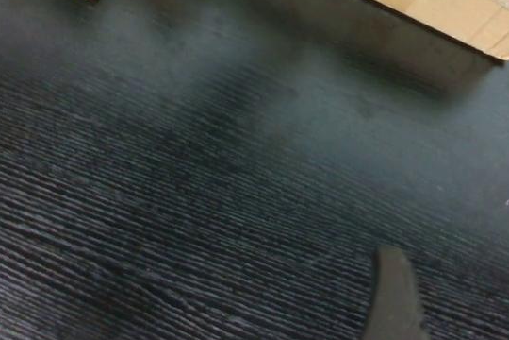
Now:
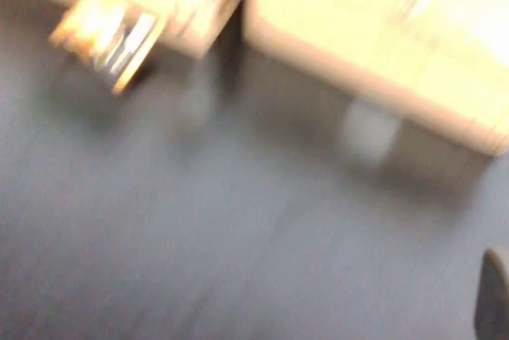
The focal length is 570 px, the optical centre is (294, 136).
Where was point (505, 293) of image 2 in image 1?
on the gripper
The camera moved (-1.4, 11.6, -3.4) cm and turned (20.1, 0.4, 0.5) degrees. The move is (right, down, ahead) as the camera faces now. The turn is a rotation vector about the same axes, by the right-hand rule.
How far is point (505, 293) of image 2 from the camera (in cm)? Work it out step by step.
Match in image 1: it moves with the camera, so can't triangulate
Depth ~ 9.7 cm
